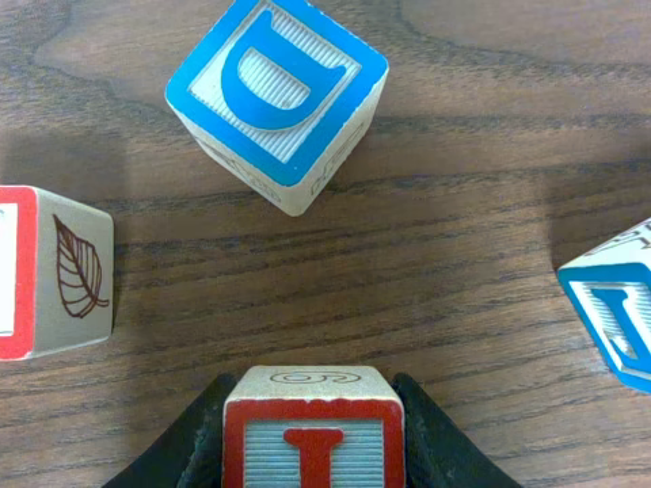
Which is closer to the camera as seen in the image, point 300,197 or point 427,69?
point 300,197

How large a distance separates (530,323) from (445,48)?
0.070 metres

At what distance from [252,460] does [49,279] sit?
1.87 inches

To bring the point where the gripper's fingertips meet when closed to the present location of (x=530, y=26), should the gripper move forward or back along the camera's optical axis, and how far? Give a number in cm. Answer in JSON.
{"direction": "forward", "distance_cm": 1.8}

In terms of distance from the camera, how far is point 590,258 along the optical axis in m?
0.096

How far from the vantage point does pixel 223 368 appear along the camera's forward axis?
0.101 m

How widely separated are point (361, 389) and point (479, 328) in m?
0.040

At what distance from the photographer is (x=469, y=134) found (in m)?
0.109

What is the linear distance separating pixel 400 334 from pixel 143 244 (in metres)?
0.064

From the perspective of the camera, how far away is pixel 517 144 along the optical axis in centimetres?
10.9

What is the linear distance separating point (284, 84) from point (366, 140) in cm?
3.5

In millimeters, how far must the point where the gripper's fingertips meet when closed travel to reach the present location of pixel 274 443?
25

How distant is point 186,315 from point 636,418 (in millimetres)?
107

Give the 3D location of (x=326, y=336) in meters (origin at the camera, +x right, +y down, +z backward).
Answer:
(0.000, 0.022, -0.103)

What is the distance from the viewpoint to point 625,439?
0.103 metres

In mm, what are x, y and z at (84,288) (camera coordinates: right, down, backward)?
(-50, 9, -88)

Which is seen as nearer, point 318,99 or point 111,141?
point 318,99

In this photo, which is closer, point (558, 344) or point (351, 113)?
point (351, 113)

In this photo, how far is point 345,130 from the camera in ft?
0.264

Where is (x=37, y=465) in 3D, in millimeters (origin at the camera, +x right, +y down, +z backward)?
(-66, 51, -97)

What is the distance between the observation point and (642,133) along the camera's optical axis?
111 millimetres

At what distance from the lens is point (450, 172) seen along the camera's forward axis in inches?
4.25

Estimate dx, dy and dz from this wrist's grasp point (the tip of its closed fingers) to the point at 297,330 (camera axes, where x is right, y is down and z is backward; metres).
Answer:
(-0.002, -0.014, -0.007)

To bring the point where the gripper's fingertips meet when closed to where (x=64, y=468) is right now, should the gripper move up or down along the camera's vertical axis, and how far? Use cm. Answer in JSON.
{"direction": "down", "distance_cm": 1.7}

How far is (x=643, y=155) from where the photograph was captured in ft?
0.362
